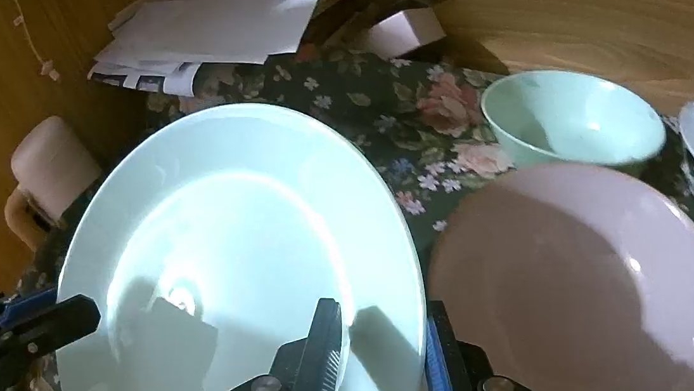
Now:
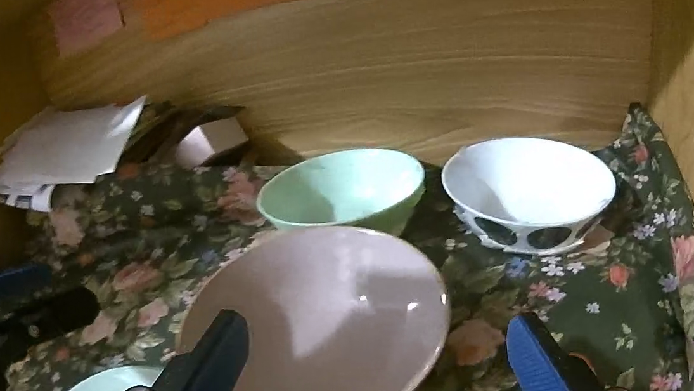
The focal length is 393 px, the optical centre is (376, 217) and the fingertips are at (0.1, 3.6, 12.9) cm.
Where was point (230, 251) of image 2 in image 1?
[430, 163]
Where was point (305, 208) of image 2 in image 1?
[522, 127]
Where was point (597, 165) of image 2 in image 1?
out of view
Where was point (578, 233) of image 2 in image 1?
out of view
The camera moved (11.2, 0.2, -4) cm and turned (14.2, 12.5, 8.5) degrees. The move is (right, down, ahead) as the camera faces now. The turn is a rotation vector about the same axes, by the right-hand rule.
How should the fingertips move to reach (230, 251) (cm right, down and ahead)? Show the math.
Match in image 1: (430, 163)
Lens distortion: too large to triangulate
Estimated depth ≈ 35.5 cm
Right of the camera ≈ -13.9 cm
Down from the camera ≈ 3.2 cm
Offset = (right, down, depth) - fingertips = (-13.9, 3.2, 35.5) - (0.1, 3.6, 12.9) = (-14.0, -0.4, 22.6) cm
Is that point where the fingertips would close? no
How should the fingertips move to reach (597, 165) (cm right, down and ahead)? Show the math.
Match in image 1: out of view, so can't triangulate
Estimated depth ≈ 29.8 cm
Right of the camera ≈ 19.1 cm
Down from the camera ≈ -4.4 cm
Offset = (right, down, depth) - fingertips = (19.1, -4.4, 29.8) - (0.1, 3.6, 12.9) = (19.0, -8.0, 16.9) cm
Is that point where the fingertips would close? no
